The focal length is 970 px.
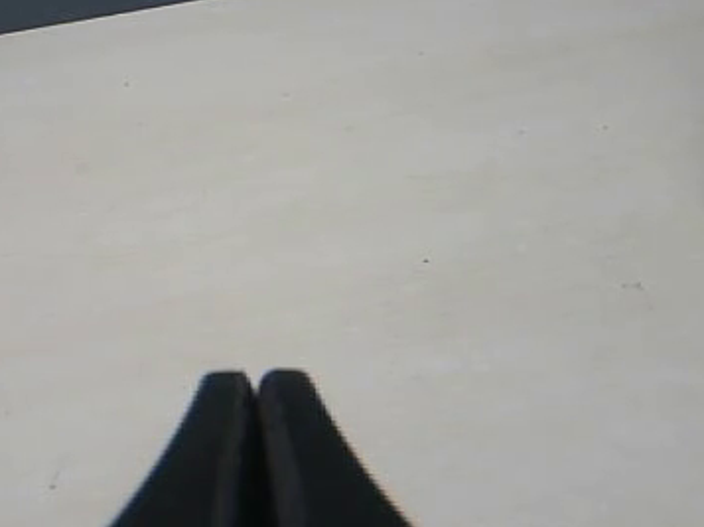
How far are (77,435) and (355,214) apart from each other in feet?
0.57

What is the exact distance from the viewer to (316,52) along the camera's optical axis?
1.978 ft

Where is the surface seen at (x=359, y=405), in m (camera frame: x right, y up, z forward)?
(0.003, -0.053, 0.371)

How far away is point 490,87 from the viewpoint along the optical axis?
0.56 m

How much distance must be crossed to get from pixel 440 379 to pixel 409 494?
0.175ft

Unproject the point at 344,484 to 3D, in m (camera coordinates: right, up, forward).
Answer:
(-0.001, -0.020, 0.090)

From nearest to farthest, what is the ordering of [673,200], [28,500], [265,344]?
[28,500] < [265,344] < [673,200]

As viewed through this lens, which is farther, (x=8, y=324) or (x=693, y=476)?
(x=8, y=324)

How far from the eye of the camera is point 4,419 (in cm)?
37.1

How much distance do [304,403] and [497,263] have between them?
0.33 meters

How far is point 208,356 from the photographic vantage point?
39.5 cm

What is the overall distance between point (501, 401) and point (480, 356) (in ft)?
0.08

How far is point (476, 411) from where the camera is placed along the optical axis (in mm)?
367

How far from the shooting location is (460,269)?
432mm

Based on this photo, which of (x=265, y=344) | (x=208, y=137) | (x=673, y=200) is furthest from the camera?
(x=208, y=137)

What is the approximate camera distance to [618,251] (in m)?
0.44

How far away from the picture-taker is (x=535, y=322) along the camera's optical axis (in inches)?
15.85

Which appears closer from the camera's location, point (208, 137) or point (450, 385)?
point (450, 385)

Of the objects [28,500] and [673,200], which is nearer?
[28,500]

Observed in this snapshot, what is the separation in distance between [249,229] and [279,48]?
7.54 inches

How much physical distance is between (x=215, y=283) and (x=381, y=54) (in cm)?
22.7

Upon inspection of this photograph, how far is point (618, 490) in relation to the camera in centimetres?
33.8

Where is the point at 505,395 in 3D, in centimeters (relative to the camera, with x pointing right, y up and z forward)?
(5.6, -4.8, 37.3)
